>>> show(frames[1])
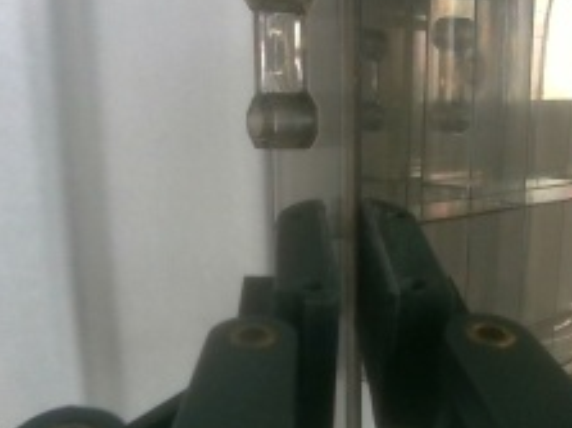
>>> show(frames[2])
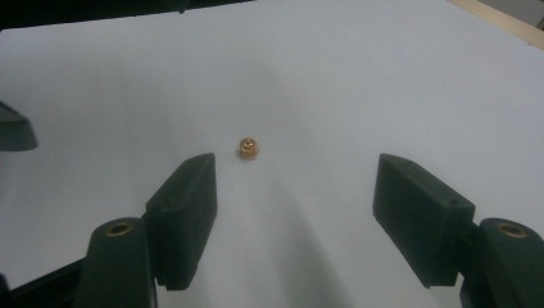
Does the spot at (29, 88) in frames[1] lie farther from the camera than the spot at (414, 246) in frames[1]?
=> yes
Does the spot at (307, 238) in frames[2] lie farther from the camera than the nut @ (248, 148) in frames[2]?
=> no
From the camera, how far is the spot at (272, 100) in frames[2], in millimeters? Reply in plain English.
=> Seen from the camera, the spot at (272, 100) in frames[2] lies at a depth of 218 mm.
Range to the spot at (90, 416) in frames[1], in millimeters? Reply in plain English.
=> The camera depth at the spot at (90, 416) in frames[1] is 61 mm.
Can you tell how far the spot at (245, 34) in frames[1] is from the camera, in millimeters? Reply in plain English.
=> The camera sees the spot at (245, 34) in frames[1] at a depth of 188 mm.
